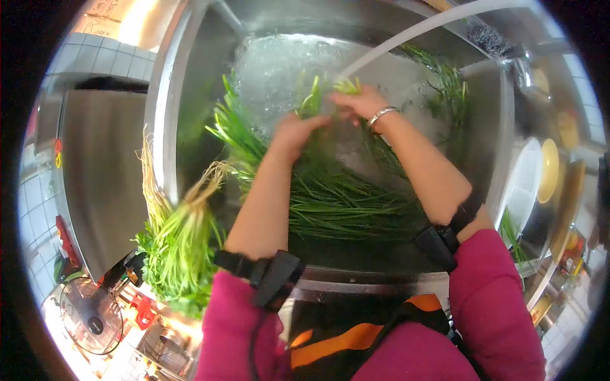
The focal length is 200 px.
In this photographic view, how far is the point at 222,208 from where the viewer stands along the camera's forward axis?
0.394 m

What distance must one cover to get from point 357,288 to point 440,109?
0.382 metres

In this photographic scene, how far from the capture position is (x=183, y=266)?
23.3cm

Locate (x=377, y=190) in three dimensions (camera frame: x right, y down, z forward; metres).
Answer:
(0.110, -0.020, 0.342)

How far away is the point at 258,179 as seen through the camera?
25.7cm

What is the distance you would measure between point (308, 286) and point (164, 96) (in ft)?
1.214

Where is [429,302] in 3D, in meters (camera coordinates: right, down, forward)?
(0.167, 0.149, 0.223)

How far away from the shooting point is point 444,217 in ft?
0.715

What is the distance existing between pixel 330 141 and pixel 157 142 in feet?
0.953

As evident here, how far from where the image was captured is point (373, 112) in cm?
26.1

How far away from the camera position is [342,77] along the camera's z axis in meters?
0.284

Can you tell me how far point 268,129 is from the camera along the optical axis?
1.036 ft

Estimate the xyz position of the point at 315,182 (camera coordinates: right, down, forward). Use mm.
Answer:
(-2, -32, 333)

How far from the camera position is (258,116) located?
309mm

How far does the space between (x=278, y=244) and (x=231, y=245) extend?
0.063 meters

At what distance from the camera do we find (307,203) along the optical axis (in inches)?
13.24

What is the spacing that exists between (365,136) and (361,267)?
9.22 inches
